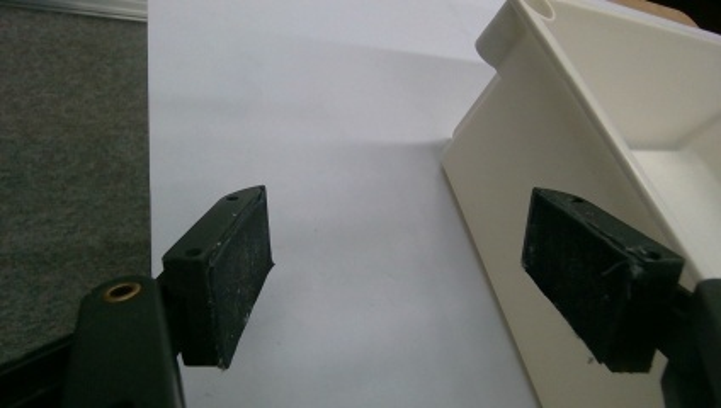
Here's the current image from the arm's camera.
(1) Okay, point column 590, row 235 versus point column 220, row 31: which one's closer to the camera?
Solution: Point column 590, row 235
(2) What distance separates point column 476, row 332 from the camera?
Solution: 159 mm
(3) What's the camera's distance to point column 53, row 67?
Solution: 825 mm
(4) I'd like the distance from the camera to point column 543, row 313.
Solution: 145 mm
(5) Estimate depth: point column 417, row 51.
Solution: 239 mm
(6) From this vantage point, how far off is point column 308, row 72?
Solution: 196 mm
